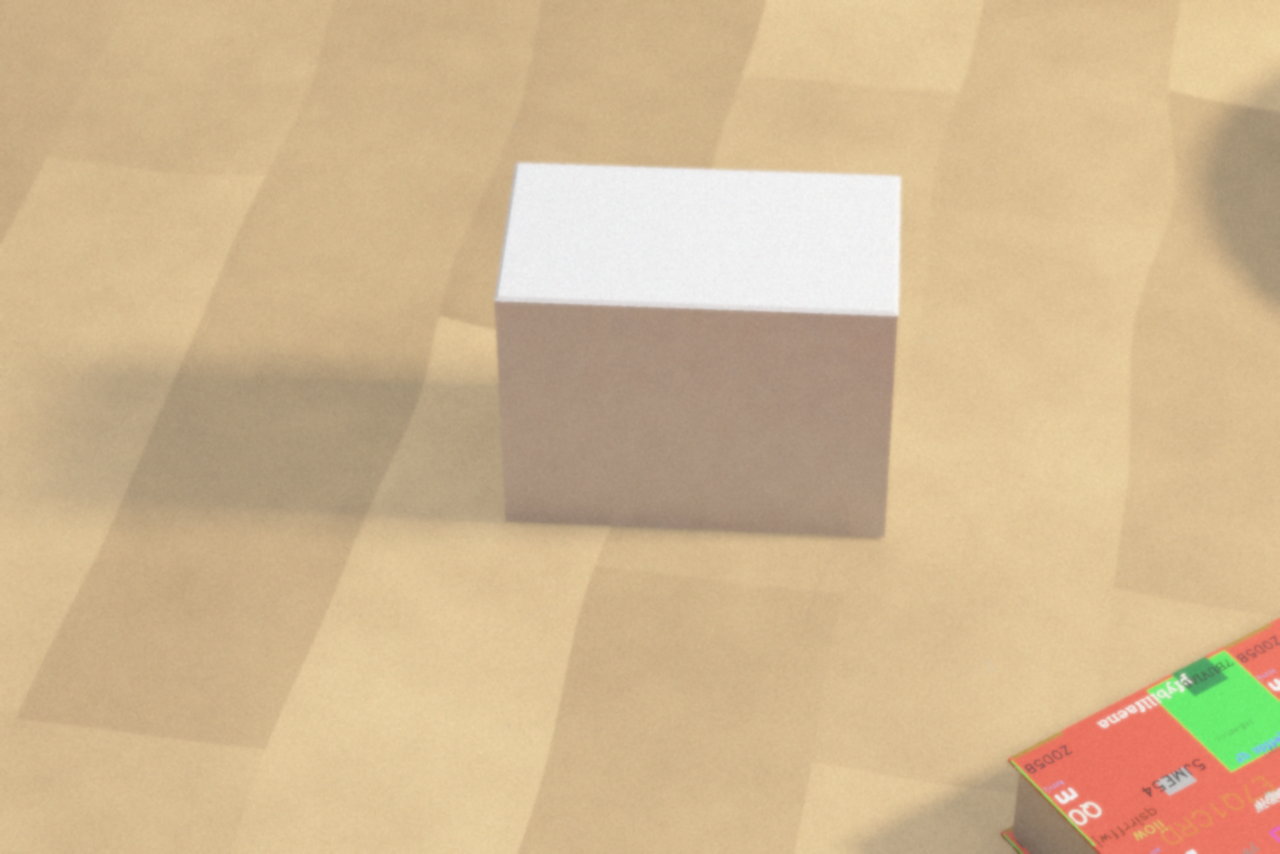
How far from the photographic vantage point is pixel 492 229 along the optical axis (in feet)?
2.68

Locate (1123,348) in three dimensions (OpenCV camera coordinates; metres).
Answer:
(0.116, -0.019, 0.781)

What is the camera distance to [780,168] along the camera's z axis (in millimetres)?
834

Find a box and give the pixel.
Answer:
(698, 348)

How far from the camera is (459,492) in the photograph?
746mm

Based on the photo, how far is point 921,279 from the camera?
801 mm

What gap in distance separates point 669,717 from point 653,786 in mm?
20

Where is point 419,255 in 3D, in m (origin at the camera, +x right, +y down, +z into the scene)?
(-0.055, -0.043, 0.809)

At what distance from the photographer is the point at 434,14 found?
885 millimetres

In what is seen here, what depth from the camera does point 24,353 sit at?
78.3cm

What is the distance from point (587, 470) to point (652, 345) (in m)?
0.04

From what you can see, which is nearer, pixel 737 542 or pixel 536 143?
pixel 737 542

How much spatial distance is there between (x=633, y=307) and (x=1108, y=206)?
0.585ft

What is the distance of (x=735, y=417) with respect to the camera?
0.71 meters

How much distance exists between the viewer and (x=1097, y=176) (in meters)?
0.83

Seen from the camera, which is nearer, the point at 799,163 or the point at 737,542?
the point at 737,542

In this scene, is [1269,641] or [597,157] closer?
[1269,641]

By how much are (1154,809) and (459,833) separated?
0.14m
